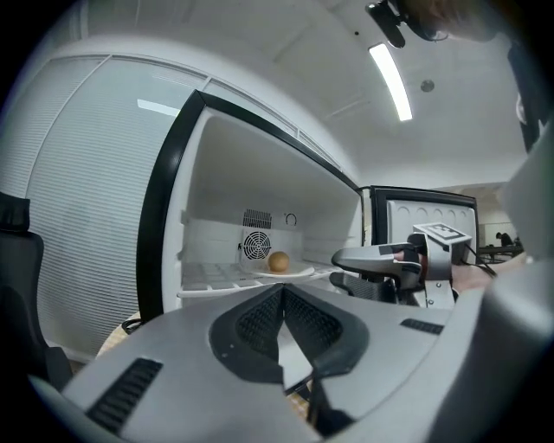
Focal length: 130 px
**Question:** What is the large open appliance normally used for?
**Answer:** Keeping food and drinks cold.

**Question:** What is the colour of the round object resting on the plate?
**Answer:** The round object is orange-brown.

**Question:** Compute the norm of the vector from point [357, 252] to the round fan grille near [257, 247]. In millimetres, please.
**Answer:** They're about 256 millimeters apart.

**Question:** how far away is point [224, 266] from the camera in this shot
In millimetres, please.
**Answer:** 268 millimeters from the camera.

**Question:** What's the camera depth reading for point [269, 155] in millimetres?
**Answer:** Somewhere near 176 millimeters.

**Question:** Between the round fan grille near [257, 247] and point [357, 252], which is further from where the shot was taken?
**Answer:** I think the round fan grille near [257, 247].

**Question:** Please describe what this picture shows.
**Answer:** A wide-angle view from a gripper shows an open refrigerator containing a round object on a white plate, with a second gripper-like device held near its door.

